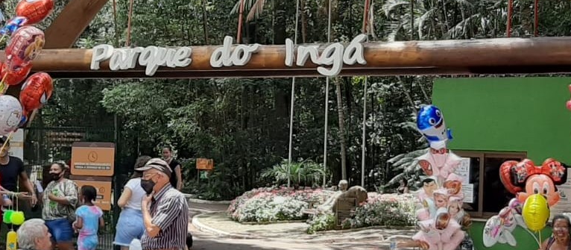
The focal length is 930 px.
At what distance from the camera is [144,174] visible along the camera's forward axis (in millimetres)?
7140

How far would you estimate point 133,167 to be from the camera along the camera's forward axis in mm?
14006

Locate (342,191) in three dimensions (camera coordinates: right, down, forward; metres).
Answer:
(1.12, 1.31, 18.71)

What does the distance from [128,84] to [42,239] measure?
18.8 m

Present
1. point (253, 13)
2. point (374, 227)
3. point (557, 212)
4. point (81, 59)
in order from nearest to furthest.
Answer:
point (557, 212) < point (81, 59) < point (374, 227) < point (253, 13)

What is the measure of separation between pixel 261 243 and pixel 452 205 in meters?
7.60

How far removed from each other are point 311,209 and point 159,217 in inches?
520

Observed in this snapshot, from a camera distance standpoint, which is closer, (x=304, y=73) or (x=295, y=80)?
(x=304, y=73)

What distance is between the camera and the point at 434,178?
28.2 ft

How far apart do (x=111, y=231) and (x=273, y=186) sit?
10.9 meters

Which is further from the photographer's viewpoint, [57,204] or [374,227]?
[374,227]

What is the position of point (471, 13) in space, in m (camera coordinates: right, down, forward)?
(3.91, -2.37, 19.97)

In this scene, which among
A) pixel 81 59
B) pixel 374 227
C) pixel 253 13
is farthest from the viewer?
pixel 253 13

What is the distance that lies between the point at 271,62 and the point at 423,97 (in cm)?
1472

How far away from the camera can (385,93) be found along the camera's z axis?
2471cm

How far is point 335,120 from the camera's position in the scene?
26.0 meters

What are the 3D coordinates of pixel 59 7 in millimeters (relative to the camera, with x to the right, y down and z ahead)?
(-6171, -3190, 25005)

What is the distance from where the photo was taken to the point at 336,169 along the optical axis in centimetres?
2593

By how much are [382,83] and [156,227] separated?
18.0 meters

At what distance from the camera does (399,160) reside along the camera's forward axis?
22.8 meters

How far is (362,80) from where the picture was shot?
25671 millimetres

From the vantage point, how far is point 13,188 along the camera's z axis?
989cm

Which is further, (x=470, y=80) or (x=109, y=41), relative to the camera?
(x=109, y=41)
